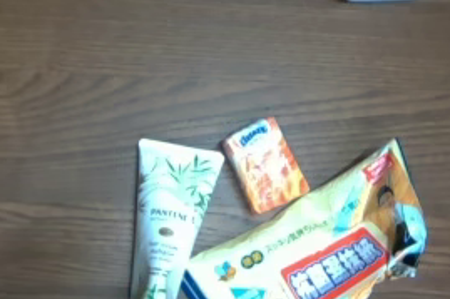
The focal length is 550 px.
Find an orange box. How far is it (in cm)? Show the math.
Pixel: (258, 151)
Edges: (246, 129), (284, 205)
Apparent span = √((284 − 246)² + (205 − 129)²) = 85 px
Physical span ≈ 7.6 cm
Depth = focal length × physical span / apparent span = 550 × 7.6 / 85 = 49.2 cm
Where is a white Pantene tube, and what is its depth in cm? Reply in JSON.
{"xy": [176, 167], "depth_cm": 48.1}
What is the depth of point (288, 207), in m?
0.487
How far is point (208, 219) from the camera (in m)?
0.497
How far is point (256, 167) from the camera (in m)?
0.481
